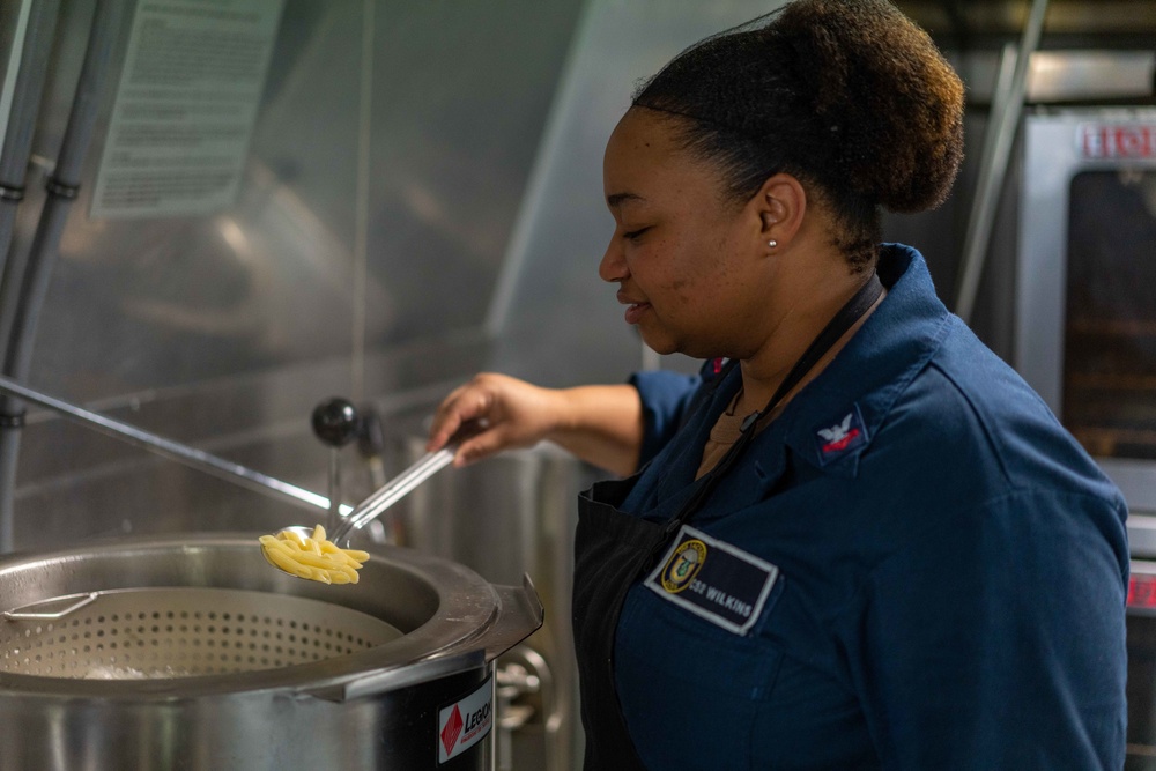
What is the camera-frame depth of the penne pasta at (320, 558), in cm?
103.5
